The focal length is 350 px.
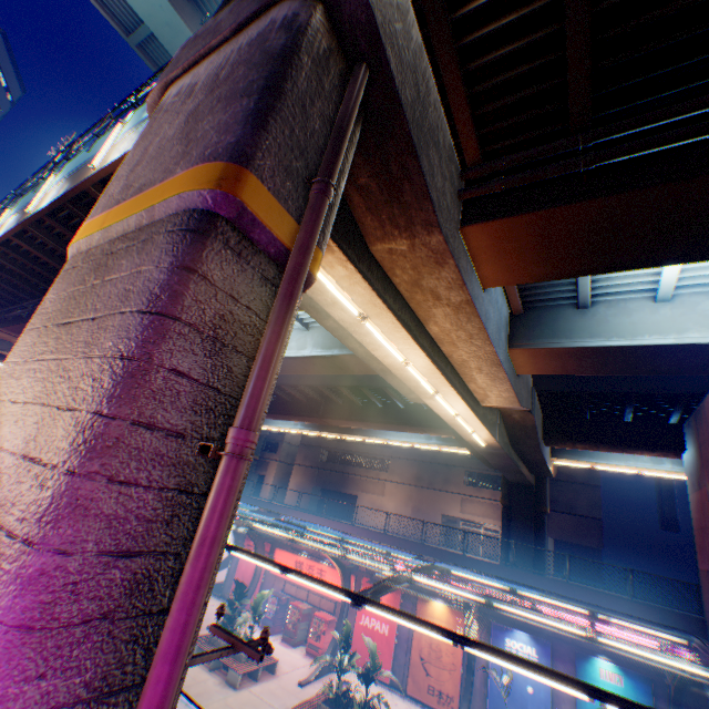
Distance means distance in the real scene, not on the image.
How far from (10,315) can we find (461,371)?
85.3 ft

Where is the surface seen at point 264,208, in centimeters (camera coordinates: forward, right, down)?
(329, -84, -135)

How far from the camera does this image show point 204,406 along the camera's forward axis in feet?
9.36

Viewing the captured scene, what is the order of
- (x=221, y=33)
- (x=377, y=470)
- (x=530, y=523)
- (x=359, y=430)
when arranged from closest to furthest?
1. (x=221, y=33)
2. (x=530, y=523)
3. (x=359, y=430)
4. (x=377, y=470)

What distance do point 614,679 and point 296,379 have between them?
22201 mm

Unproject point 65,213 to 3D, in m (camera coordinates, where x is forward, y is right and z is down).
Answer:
(12.38, -10.08, -4.93)

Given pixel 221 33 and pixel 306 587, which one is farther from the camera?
pixel 306 587

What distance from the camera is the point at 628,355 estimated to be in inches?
388

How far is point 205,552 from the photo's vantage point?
2445 millimetres

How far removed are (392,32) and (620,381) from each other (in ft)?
55.3

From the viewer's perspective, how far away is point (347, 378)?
23656 mm

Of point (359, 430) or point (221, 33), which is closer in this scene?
point (221, 33)

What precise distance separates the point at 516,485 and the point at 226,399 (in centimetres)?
2993

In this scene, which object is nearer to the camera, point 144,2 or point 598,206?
point 598,206

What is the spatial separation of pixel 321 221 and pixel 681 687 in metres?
19.1

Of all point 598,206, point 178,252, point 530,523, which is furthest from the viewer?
point 530,523

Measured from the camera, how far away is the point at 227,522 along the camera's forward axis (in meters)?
2.58

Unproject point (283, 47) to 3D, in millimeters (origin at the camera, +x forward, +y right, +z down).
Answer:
(3795, -765, -3291)

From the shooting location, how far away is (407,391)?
1427cm

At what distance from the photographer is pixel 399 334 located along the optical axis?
8.34 metres

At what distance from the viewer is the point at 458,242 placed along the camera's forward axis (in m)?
6.79

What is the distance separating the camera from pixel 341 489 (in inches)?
1890

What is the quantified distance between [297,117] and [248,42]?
1.51 metres
